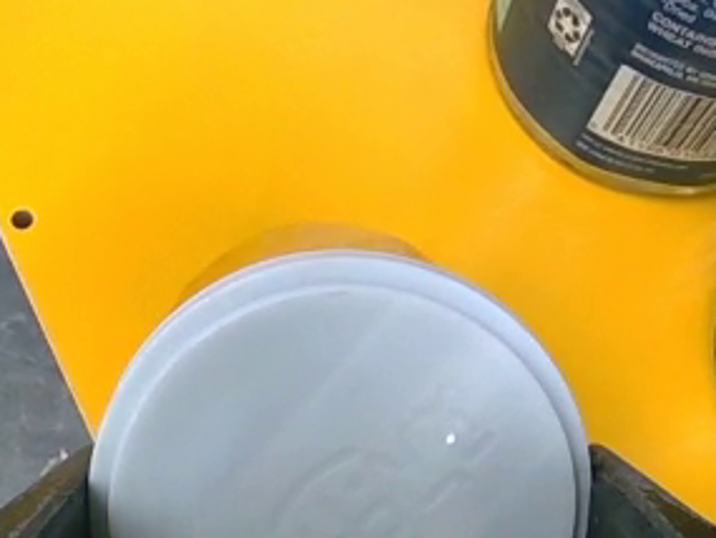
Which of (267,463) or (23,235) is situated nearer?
(267,463)

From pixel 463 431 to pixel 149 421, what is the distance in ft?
0.132

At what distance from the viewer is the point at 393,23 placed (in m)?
0.258

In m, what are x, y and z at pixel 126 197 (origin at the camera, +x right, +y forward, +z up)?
(-0.054, 0.233, 0.016)

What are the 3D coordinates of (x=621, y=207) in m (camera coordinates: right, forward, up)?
(0.065, 0.243, 0.015)

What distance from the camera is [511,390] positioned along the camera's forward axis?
125 millimetres

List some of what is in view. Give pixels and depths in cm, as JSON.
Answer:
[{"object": "counter", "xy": [234, 86], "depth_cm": 24.7}]

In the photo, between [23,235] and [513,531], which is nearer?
[513,531]

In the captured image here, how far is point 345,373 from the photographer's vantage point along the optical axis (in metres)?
0.124

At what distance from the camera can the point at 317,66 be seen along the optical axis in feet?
0.825

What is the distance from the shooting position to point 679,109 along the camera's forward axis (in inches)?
8.26

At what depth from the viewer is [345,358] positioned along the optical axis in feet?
0.405

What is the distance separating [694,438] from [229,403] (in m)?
0.136

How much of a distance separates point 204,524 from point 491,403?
0.132ft

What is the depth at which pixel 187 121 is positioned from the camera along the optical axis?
0.242 metres

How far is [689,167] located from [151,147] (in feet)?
0.414

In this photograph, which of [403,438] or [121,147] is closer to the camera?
[403,438]

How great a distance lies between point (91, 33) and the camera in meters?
0.250
